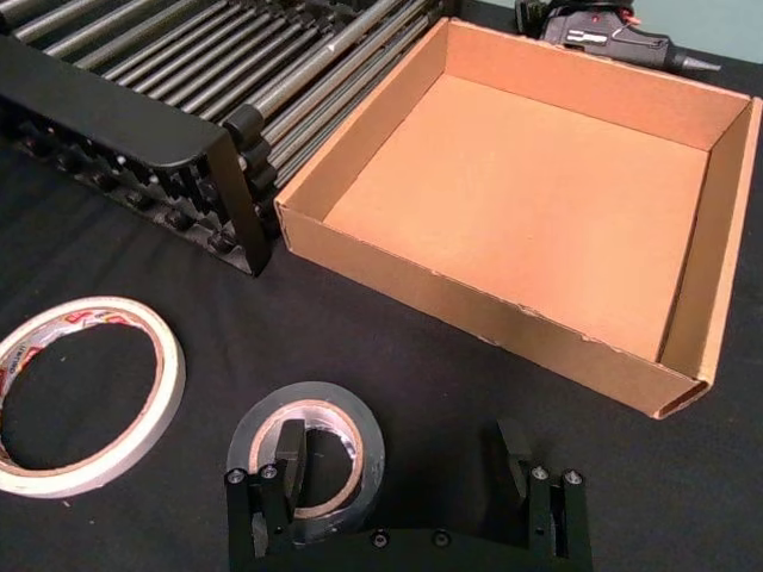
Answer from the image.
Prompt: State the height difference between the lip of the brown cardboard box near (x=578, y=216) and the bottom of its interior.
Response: 3.8 cm

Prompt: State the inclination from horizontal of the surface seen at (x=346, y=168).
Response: 89 degrees

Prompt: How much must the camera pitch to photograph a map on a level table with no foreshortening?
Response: 35 degrees

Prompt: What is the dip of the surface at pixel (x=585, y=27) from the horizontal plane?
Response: 48 degrees

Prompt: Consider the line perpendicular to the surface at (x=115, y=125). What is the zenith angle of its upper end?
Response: 2 degrees

